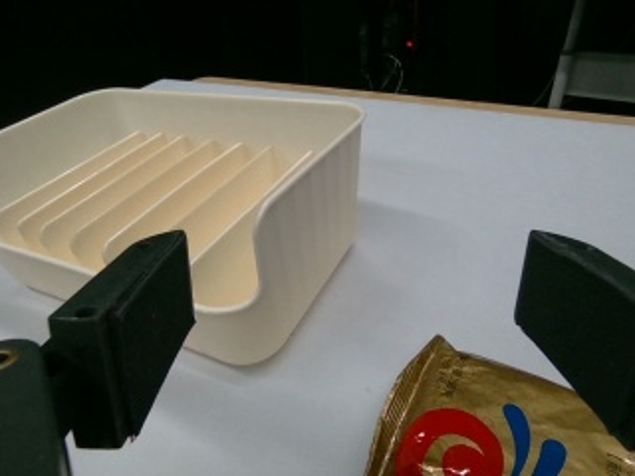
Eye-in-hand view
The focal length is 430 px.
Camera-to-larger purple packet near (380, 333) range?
I don't see the larger purple packet anywhere in the frame.
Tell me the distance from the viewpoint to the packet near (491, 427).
about 6.2 in
